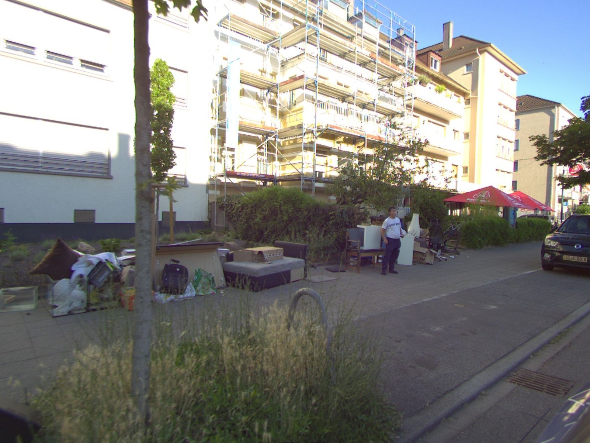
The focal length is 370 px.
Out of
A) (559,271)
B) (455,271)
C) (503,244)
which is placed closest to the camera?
(455,271)

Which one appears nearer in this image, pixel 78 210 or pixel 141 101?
pixel 141 101

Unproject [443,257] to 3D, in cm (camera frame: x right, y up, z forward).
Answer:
(463, -110, 1157)

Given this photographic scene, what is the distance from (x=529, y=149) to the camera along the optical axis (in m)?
50.6

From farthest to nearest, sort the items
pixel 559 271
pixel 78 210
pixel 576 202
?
pixel 576 202 → pixel 78 210 → pixel 559 271

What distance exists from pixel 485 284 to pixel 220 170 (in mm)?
11271

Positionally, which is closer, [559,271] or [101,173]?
[559,271]

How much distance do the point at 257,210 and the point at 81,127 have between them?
19.3ft

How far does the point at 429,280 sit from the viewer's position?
7954 millimetres

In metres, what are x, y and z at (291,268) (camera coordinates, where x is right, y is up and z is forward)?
(-0.07, -0.89, 7.27)

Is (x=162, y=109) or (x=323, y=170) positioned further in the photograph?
(x=323, y=170)

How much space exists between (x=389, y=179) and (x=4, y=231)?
1116 centimetres

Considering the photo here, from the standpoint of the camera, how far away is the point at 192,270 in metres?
6.19

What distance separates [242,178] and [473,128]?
22.6 metres

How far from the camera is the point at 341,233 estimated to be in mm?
9871

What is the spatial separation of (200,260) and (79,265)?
188 cm

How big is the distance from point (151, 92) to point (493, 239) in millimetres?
17495

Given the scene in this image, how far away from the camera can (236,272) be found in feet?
21.7

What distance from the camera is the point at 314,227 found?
1045 centimetres

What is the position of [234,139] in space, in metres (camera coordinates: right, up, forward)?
(-2.40, 3.13, 14.45)

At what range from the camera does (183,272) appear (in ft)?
18.8

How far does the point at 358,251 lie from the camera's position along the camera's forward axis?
8734 millimetres

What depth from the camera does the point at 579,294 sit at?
7243 mm
